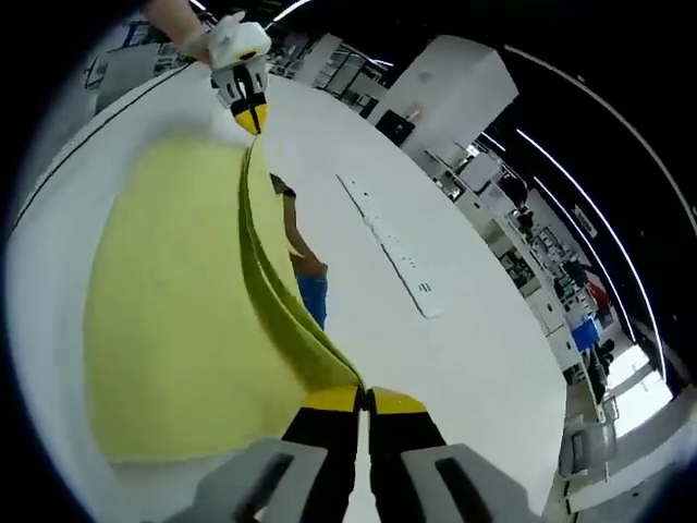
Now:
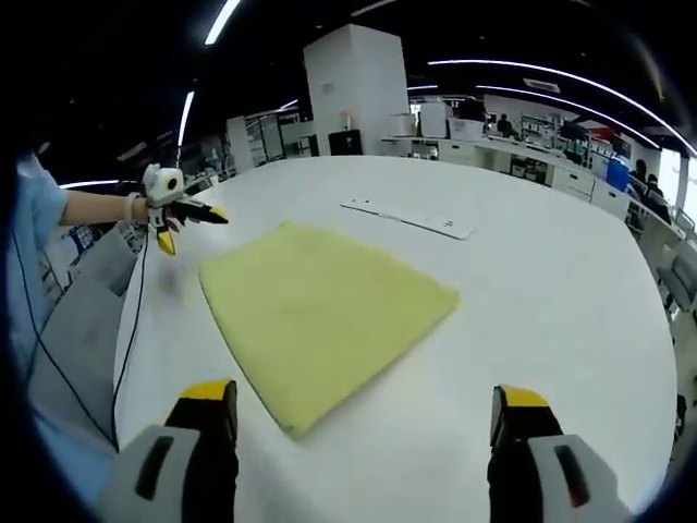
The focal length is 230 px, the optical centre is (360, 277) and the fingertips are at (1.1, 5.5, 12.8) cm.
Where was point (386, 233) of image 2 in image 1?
[353, 248]
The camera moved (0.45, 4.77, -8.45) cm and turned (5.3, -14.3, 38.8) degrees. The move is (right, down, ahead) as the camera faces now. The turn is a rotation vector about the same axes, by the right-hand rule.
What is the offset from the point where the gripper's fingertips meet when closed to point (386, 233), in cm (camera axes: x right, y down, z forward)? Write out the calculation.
Same point in image 1: (353, 248)
Lens distortion: small
Without the rotation = (353, 248) rotated by (-5.3, 14.3, -38.8) degrees = (397, 260)
Parallax in y = 260 - 233 = 27 px
Pixels from centre = 260 - 277 = -17 px
Depth = (focal length * move down - pixels from centre * move ahead) / parallax = (230 * 4.77 - (-17) * (-8.45)) / 27 = (1097.1 - 143.65) / 27 = 953.45 / 27 = 35.3 cm
Right of the camera = (x - centre x) * depth / focal length = (386 - 360) * 35.3 / 230 = 4.0 cm
Down from the camera = (y - centre y) * depth / focal length = (233 - 277) * 35.3 / 230 = -6.8 cm
From the fingertips = (right, down, depth) - fingertips = (4.0, -6.8, 35.3) - (1.1, 5.5, 12.8) = (2.9, -12.3, 22.5) cm
Between the fingers? no
